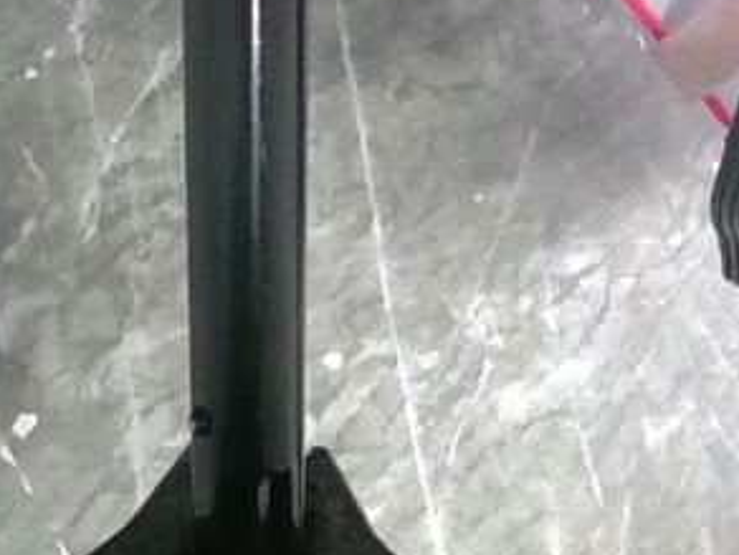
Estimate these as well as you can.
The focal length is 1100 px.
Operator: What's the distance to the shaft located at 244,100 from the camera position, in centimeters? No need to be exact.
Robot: 9cm.
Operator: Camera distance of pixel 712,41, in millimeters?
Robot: 472mm.
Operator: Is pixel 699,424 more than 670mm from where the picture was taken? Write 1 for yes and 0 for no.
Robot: 0
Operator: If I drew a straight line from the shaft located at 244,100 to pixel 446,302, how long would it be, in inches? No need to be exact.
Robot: 13in.
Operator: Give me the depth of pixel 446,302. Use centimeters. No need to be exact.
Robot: 43cm.
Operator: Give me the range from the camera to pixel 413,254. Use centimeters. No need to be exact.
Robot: 42cm.
